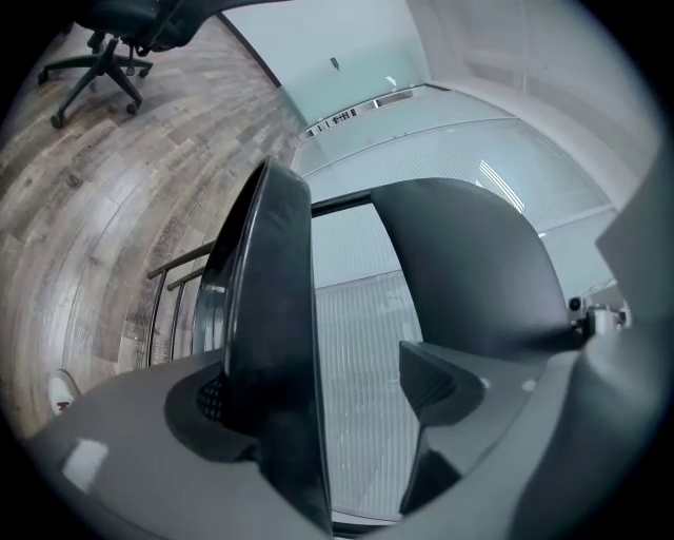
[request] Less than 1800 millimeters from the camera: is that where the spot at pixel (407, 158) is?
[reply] Yes.
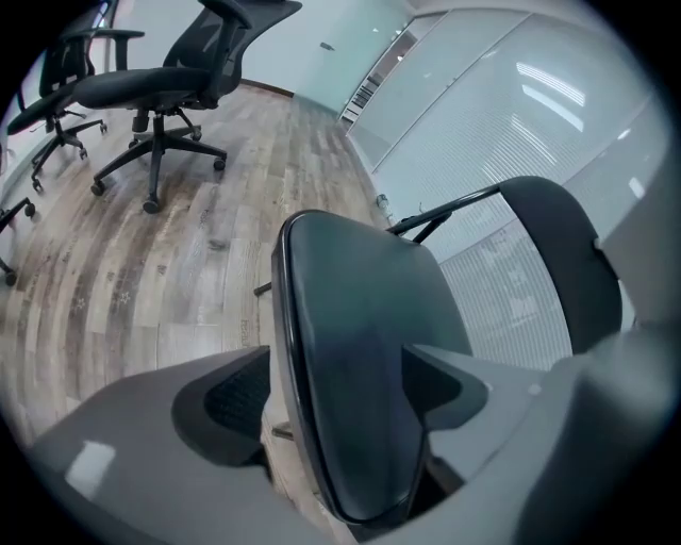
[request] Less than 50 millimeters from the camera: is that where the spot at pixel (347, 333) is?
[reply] No.
